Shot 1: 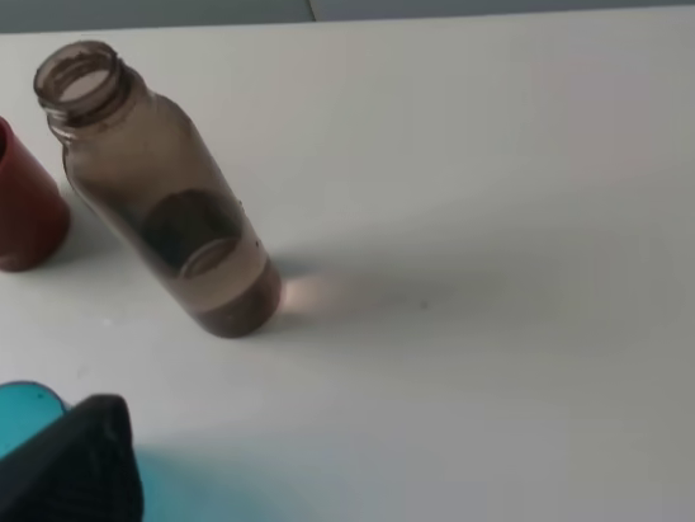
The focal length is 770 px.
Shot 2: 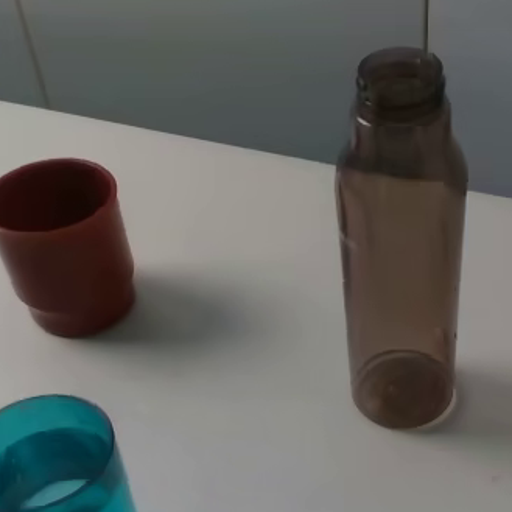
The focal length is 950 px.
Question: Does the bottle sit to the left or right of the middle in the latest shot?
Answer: Right

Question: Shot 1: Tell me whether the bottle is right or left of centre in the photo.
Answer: Left

